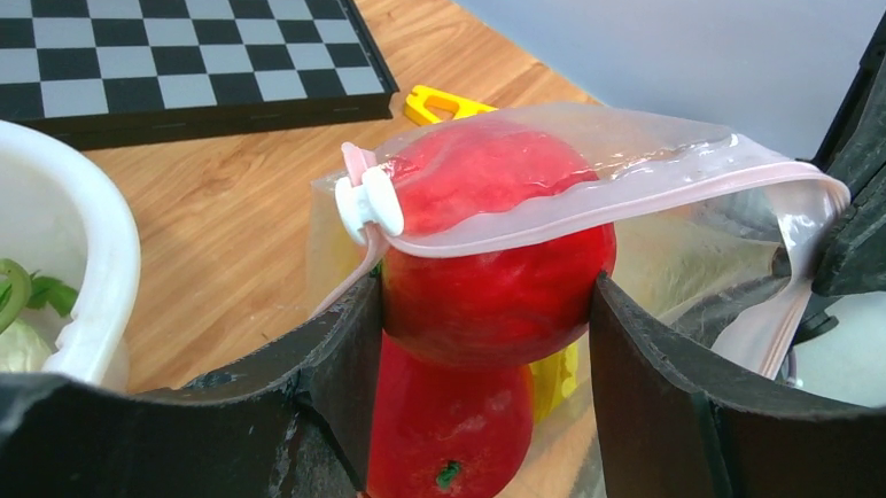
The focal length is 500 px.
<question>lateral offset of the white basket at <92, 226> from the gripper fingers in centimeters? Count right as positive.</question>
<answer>-16.7</answer>
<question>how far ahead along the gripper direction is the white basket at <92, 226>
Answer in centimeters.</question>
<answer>4.8</answer>
